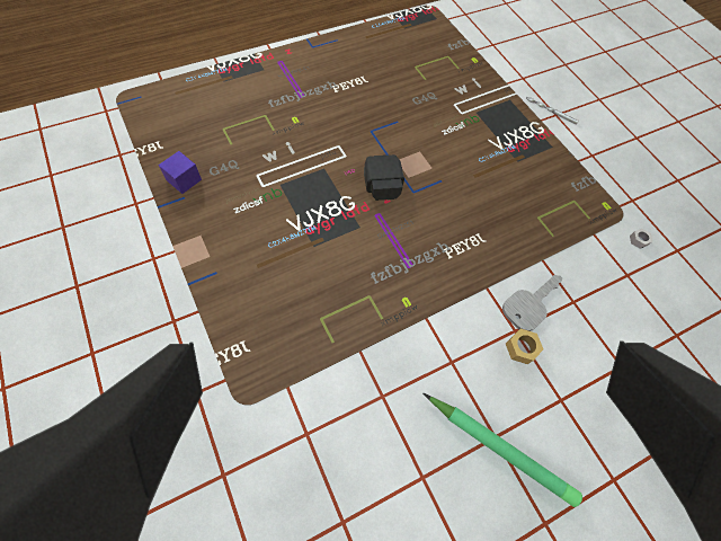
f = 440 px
**What distance is there between the pen at (509,452) and the key at (530,306), in cm? Roughly is fine.**
around 10 centimeters

**Pick the nearer of the block at (180,171) and the pen at (509,452).**
the pen

**Camera-to-spot at (18,135) range, in cm? Roughly is fine.**
around 36 centimeters

**what depth is the nut at (530,340) at
Give it in cm. Roughly is fine.**
around 30 centimeters

**the depth at the spot at (541,193), in cm? Roughly is fine.**
around 36 centimeters

